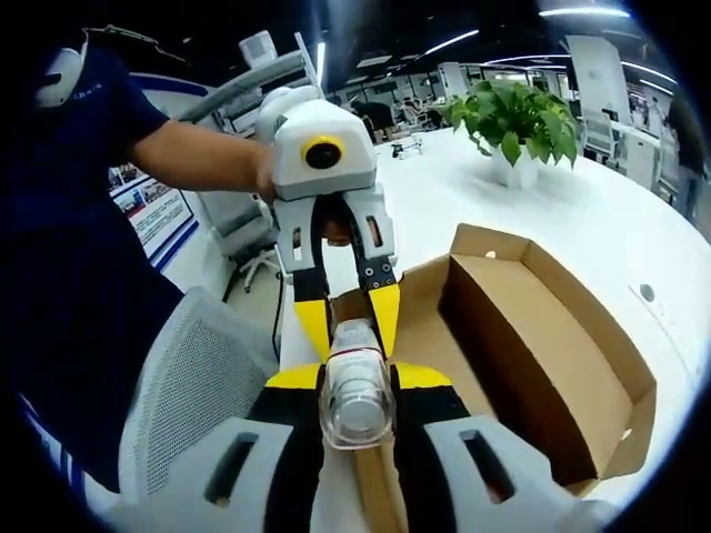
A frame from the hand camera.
In the comparison between the spot at pixel <282, 116> and the spot at pixel <366, 192>, the closer to the camera is the spot at pixel <282, 116>.
The spot at pixel <272, 114> is at a depth of 13.7cm.
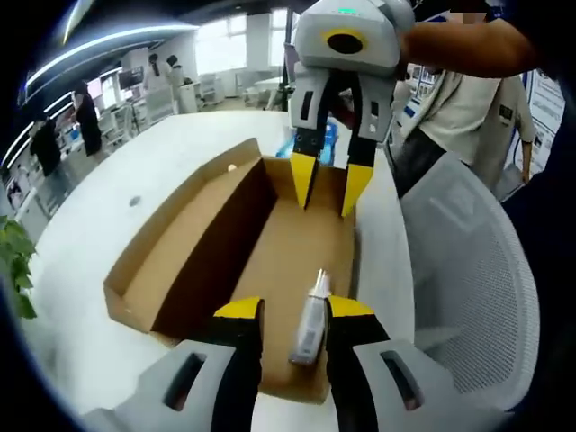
In the comparison between the spot at pixel <409, 299> and the spot at pixel <143, 192>, the closer to the camera is the spot at pixel <409, 299>.
The spot at pixel <207, 91> is at a depth of 351.3cm.
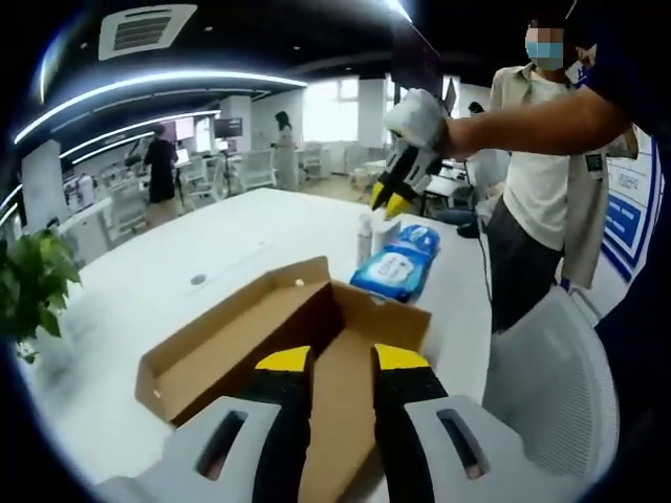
In the comparison between the spot at pixel <279, 261> and the spot at pixel <249, 188>, the closer to the camera is the spot at pixel <279, 261>.
The spot at pixel <266, 79> is at a depth of 371.1cm.
